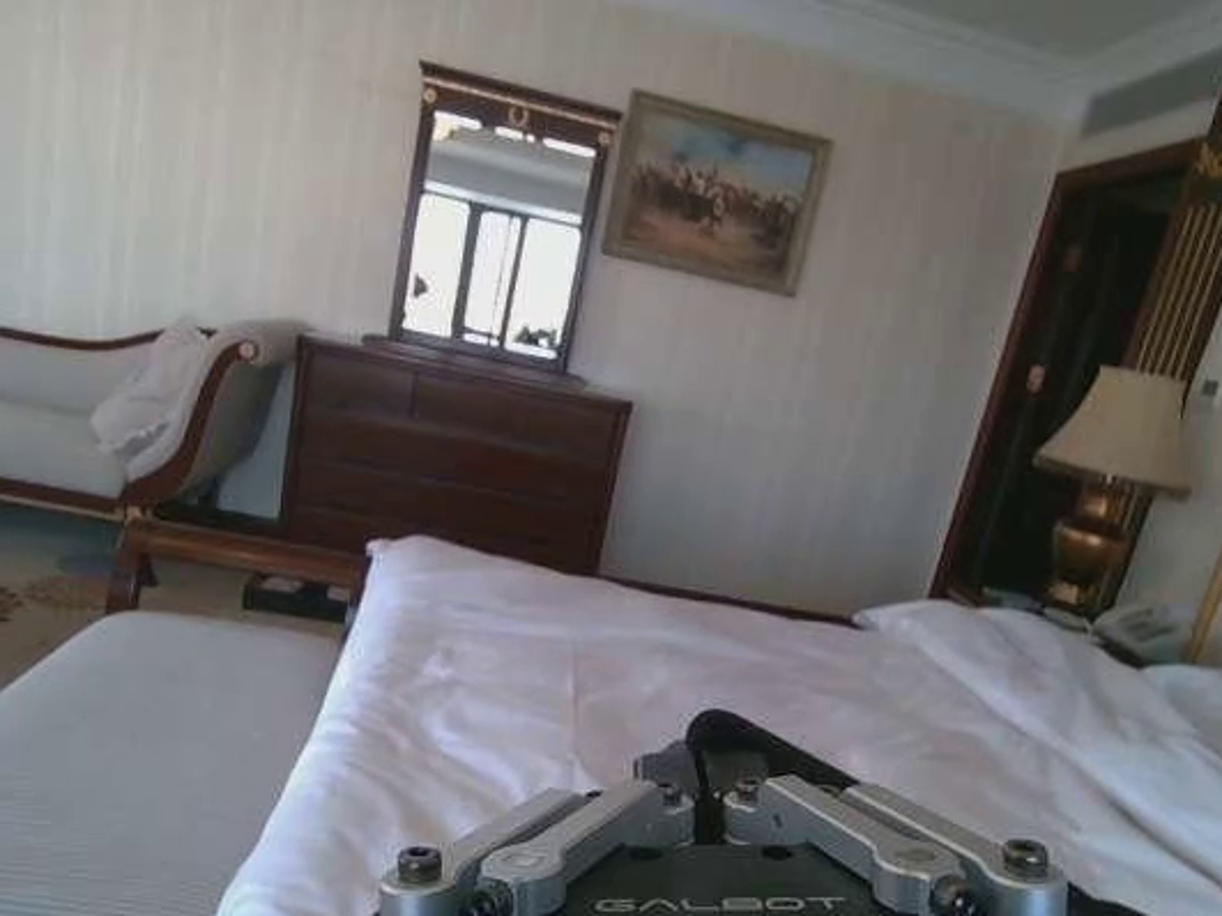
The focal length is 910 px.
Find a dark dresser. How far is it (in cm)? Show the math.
Pixel: (459, 468)
Endpoints: (292, 439), (616, 478)
Size in pixels = sqrt((616 - 292)^2 + (478 - 439)^2) = 326 px
True size ≈ 113.3 cm
Distance from the camera = focal length * true size / size in pixels = 910 * 113.3 / 326 = 316.3 cm
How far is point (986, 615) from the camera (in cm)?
208.3
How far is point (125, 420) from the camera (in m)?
3.006
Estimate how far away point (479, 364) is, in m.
3.238
